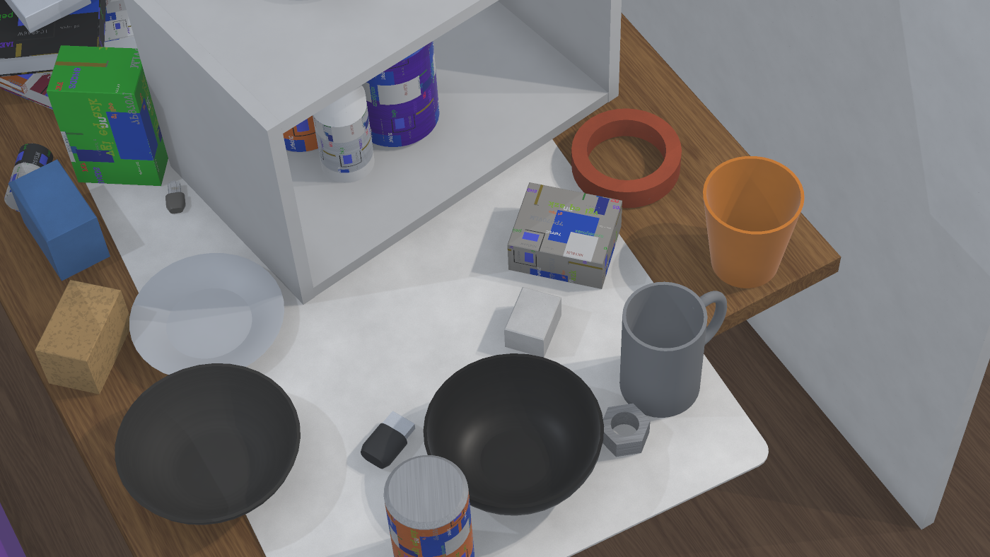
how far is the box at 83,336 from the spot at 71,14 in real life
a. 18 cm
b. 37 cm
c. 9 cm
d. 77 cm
b
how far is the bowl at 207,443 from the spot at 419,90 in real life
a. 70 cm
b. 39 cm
b
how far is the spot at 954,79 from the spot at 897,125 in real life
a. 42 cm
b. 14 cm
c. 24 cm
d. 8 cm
b
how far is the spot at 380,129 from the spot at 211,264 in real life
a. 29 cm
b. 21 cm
b
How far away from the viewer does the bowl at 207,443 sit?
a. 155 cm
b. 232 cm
a
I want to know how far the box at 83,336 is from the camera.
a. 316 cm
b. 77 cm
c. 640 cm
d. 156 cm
d
